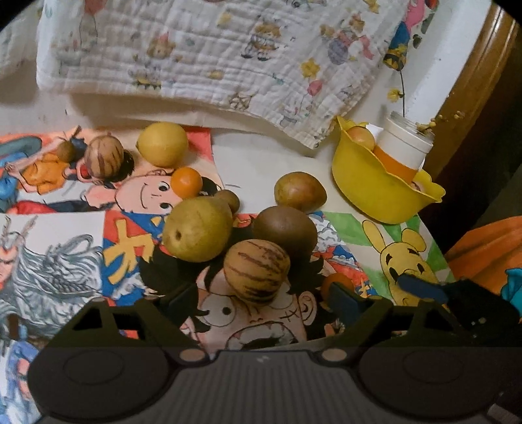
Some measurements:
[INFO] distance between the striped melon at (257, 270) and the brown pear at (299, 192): 5.3 inches.
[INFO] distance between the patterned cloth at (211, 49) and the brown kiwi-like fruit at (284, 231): 8.9 inches.
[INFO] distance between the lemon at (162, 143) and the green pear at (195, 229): 5.4 inches.
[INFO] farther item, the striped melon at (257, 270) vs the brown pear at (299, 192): The brown pear.
